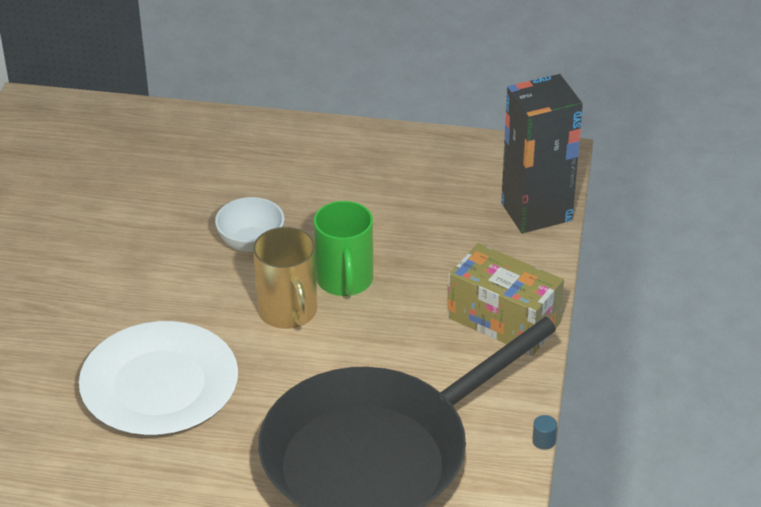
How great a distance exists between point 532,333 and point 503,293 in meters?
0.071

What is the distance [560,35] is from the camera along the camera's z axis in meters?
4.396

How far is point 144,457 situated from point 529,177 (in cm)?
62.6

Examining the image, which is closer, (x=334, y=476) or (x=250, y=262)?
(x=334, y=476)

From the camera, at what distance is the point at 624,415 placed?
135.91 inches

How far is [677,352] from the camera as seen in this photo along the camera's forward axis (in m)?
3.579

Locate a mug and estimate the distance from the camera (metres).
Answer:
(285, 277), 2.226 metres

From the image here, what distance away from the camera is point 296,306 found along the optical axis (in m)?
2.262

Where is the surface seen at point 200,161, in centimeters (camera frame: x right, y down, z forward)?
(-25.4, -13.0, 253.7)

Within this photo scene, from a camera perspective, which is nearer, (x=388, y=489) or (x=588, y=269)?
(x=388, y=489)

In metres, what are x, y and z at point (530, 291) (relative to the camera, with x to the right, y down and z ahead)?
(0.185, 0.047, 2.219)

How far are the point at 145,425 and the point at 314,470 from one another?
0.212 metres

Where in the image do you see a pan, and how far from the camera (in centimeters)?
[374, 433], 214.4 centimeters

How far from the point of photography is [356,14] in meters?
4.466

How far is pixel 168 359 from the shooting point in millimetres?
2239

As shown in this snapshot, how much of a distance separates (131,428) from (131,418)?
1.9 centimetres

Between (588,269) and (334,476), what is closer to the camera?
(334,476)

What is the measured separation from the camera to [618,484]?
332.3cm

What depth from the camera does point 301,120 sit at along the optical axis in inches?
102.64
